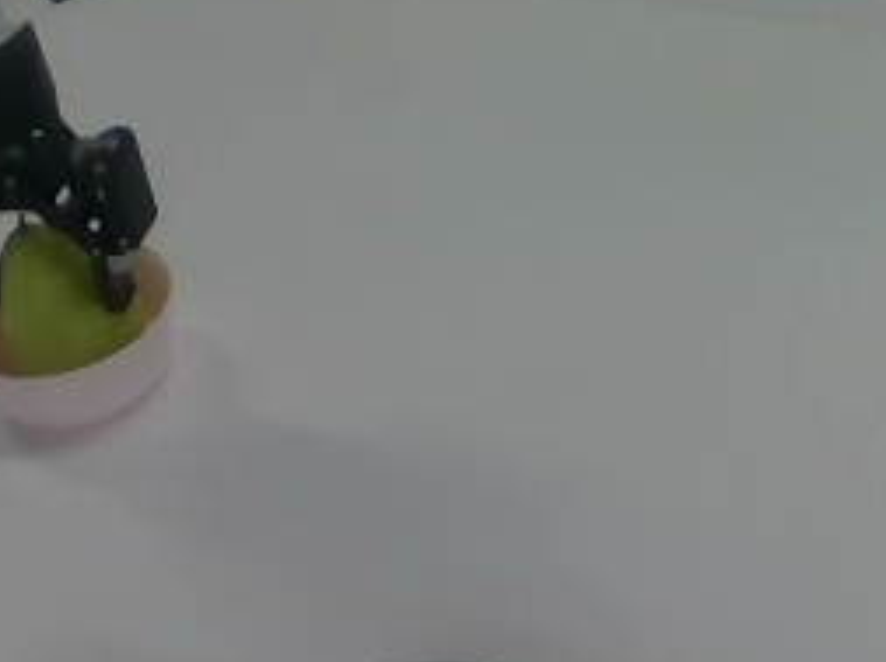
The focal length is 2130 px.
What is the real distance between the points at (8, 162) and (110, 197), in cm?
5.5
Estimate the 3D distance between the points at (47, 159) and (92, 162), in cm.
2.6
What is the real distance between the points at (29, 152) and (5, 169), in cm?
1.6
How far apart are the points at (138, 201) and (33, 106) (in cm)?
7.8
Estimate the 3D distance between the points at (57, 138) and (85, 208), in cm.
4.2
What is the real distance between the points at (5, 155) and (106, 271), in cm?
8.2
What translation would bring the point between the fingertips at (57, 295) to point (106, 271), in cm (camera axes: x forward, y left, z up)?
-3.6, -3.2, 1.6
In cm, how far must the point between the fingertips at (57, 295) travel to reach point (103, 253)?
6.3
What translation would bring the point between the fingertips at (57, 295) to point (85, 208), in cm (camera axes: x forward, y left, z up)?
-4.8, -2.4, 4.9
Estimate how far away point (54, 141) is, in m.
1.06
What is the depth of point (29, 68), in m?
1.03
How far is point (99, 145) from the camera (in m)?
1.05
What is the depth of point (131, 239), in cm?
106.8
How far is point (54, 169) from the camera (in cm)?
105.5
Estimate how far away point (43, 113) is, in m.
1.04
